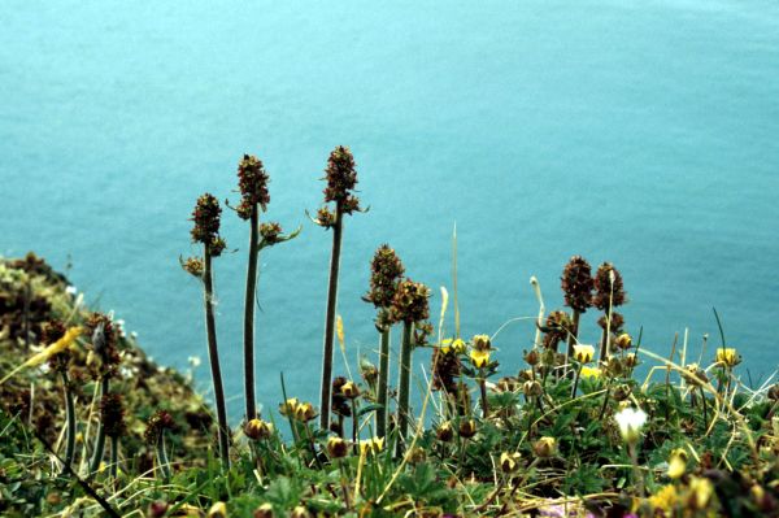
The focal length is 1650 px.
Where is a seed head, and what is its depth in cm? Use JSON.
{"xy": [384, 277], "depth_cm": 109.0}
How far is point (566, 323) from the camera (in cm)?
122.5
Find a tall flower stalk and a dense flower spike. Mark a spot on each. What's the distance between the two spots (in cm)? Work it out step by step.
Tall flower stalk: pixel (335, 221), depth: about 113.5 cm
Dense flower spike: pixel (342, 179), depth: about 111.5 cm
Difference in the image plane: about 2.8 cm
Depth difference = 113.5 - 111.5 = 2.0 cm
Distance = sqrt(difference in the image plane^2 + depth difference^2) = sqrt(2.8^2 + 2.0^2) = 3.4 cm
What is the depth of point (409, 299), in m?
1.051
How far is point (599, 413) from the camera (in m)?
1.151
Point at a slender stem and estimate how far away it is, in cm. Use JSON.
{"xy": [330, 320], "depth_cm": 112.5}
